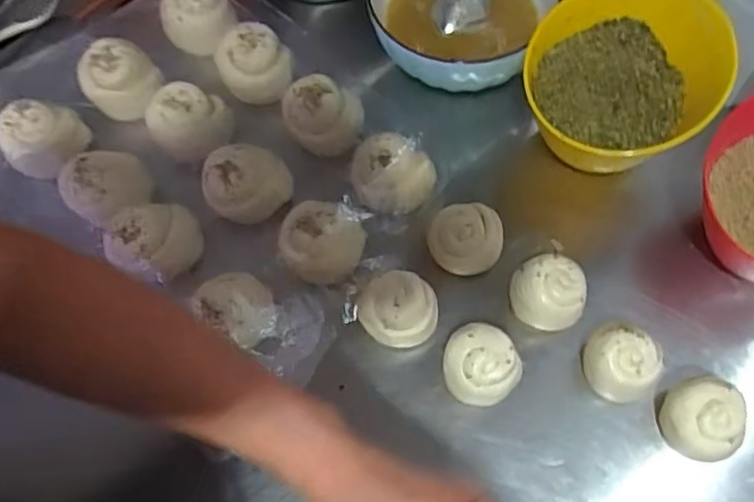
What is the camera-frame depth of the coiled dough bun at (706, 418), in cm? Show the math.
Edge pixels: (656, 418), (747, 418)
Physical size parallel to the image plane: about 7.2 cm
Apparent size = 747 - 656 = 91 px
Focal length: about 610 px
Distance = focal length * physical size / apparent size = 610 * 7.2 / 91 = 48.3 cm
